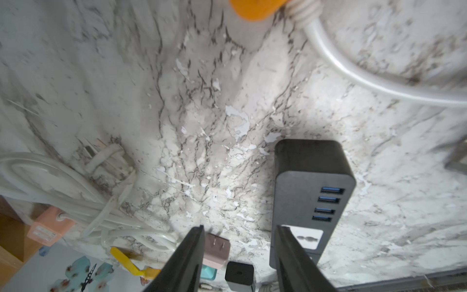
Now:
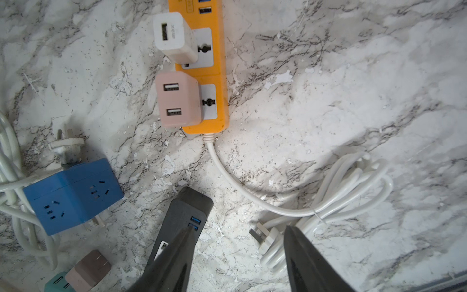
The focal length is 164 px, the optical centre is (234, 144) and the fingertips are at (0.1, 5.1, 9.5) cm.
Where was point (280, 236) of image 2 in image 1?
out of view
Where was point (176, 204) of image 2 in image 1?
[286, 182]
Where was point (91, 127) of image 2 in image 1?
[113, 124]
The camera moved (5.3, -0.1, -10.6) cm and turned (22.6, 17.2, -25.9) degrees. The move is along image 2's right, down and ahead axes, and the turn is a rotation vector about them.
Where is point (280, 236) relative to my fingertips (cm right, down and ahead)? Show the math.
In image 1: out of view, so can't triangulate
Depth by eye ≈ 20.0 cm
Right of the camera ≈ 5.6 cm
Down from the camera ≈ 10.5 cm
Offset = (right, down, depth) - fingertips = (5.6, 10.5, 20.0) - (0.1, 5.1, 9.5) = (5.5, 5.4, 10.5) cm
Between the fingers? no
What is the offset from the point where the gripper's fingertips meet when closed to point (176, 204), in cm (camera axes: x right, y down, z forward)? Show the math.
In image 1: (286, 182)
Lens distortion: small
Without the rotation = (286, 182) rotated by (-22.6, -17.2, 25.9) degrees = (200, 269)
Parallax in y = 269 - 204 = 65 px
Pixels from centre = 269 - 144 = 125 px
Depth = (focal length * move down - pixels from centre * move ahead) / parallax = (164 * (-0.1) - 125 * (-10.6)) / 65 = (-16.4 - (-1325)) / 65 = 1308.6 / 65 = 20.1 cm
Right of the camera ≈ -7.1 cm
Down from the camera ≈ 6.8 cm
Offset = (right, down, depth) - fingertips = (-7.1, 6.8, 20.1) - (0.1, 5.1, 9.5) = (-7.2, 1.7, 10.6) cm
Between the fingers? no
